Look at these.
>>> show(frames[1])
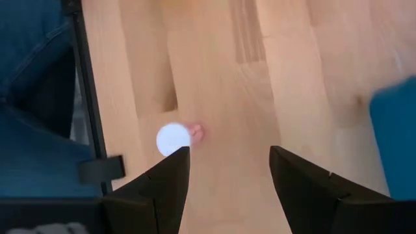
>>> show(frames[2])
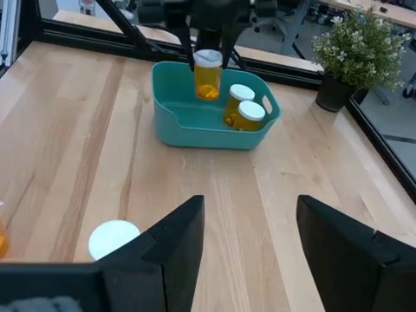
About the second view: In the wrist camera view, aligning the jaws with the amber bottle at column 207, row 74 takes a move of 0.03 m left and 0.02 m up.
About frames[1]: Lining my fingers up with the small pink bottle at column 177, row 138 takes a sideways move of 0.03 m left.
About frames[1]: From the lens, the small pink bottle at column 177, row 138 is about 0.15 m away.
